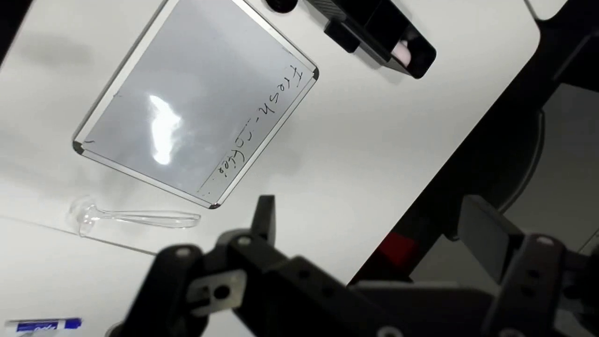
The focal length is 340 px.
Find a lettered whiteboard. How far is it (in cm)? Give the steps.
Location: (196, 93)
Edges: (129, 55), (265, 147)
Size in pixels = √((265 − 129)² + (147 − 55)²) = 164 px
Actual size ≈ 28.2 cm
Distance from the camera = focal length × actual size / size in pixels = 340 × 28.2 / 164 = 58.5 cm
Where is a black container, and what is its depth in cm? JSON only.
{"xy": [372, 41], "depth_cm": 56.7}
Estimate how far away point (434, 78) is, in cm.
78.1
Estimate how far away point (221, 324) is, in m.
0.904
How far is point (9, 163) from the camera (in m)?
0.523
